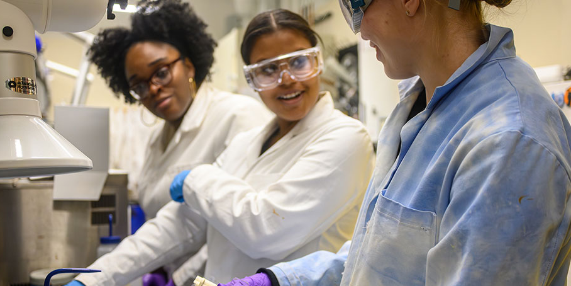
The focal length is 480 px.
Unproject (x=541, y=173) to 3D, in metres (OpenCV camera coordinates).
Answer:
(0.37, 0.04, 0.70)

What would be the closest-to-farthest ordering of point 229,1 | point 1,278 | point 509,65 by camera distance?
1. point 509,65
2. point 1,278
3. point 229,1

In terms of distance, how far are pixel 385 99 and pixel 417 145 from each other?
101 inches

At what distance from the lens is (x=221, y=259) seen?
160 cm

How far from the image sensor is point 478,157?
2.36 feet

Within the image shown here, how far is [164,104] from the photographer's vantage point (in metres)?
2.21

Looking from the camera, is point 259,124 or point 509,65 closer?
point 509,65

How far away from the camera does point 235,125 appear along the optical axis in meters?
2.11

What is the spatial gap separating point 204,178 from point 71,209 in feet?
2.30

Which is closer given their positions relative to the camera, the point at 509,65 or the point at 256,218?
the point at 509,65

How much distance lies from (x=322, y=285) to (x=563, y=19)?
2622 millimetres

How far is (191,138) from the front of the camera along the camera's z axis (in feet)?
7.27

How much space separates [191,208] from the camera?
1.76 m

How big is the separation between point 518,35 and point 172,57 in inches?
88.2

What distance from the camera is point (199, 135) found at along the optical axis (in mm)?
2187

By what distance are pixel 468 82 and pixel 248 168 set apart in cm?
99

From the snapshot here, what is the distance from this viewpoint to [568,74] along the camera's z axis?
8.16 ft

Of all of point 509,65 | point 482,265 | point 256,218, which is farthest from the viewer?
point 256,218

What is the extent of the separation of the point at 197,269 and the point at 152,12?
1.11 metres

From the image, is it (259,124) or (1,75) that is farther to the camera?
(259,124)

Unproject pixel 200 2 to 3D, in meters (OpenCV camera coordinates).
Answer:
(-0.64, -1.06, 3.64)

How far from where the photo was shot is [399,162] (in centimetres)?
93

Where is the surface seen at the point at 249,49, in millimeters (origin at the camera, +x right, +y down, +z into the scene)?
(-128, -334, 1729)
